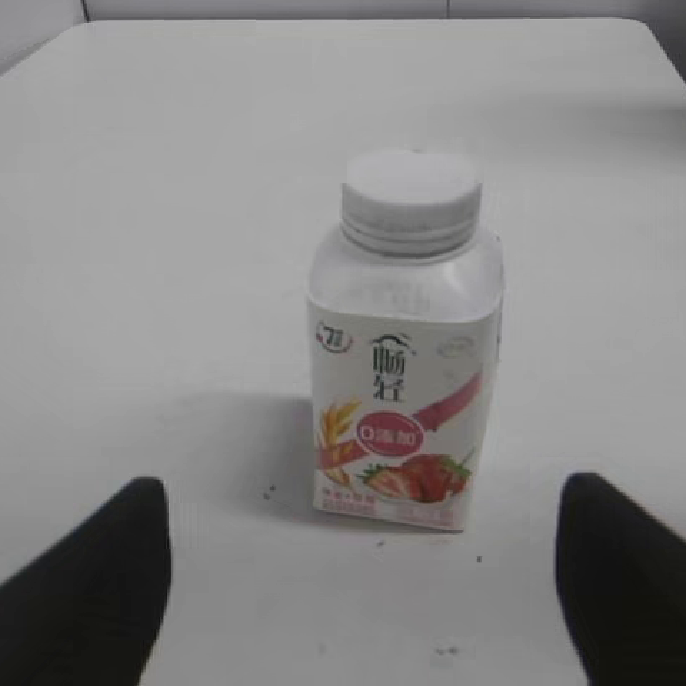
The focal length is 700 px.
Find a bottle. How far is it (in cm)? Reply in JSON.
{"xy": [406, 279], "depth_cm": 18.6}
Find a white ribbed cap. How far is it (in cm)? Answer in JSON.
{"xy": [409, 203], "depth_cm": 18.0}
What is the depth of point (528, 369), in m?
0.296
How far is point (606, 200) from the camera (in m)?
0.413
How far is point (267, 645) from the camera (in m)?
0.197
